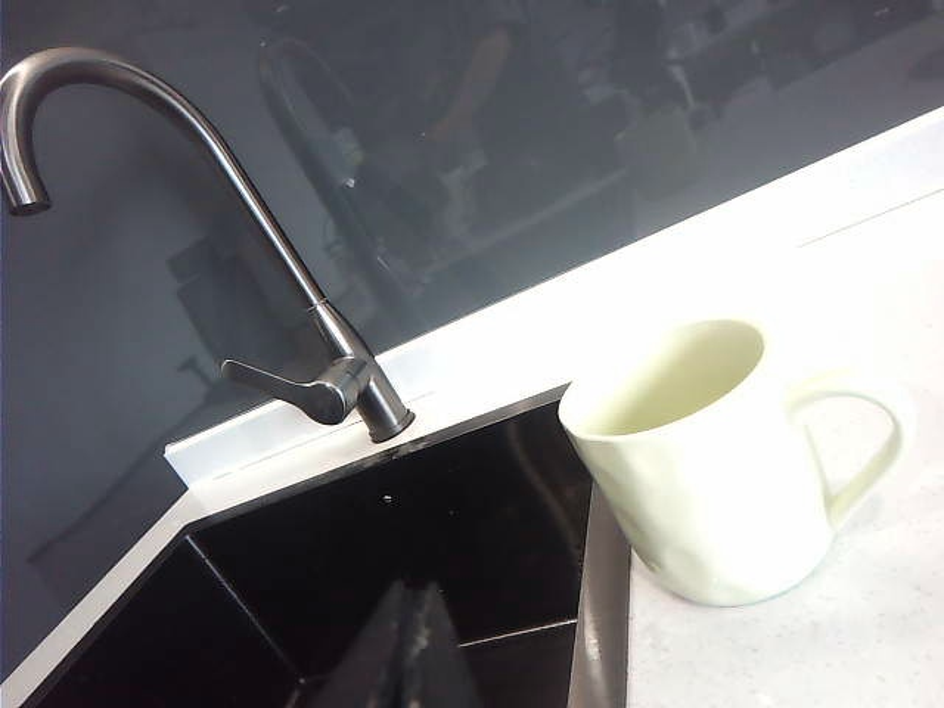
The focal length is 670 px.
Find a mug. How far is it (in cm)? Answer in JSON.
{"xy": [686, 434], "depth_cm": 23.6}
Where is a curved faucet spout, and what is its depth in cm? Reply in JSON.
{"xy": [47, 70], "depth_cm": 45.0}
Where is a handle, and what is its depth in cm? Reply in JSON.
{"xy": [837, 384], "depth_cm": 23.4}
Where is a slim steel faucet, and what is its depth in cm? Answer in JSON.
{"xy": [356, 379], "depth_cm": 60.3}
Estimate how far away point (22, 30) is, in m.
0.638
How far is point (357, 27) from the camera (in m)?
0.573
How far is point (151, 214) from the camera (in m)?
0.698
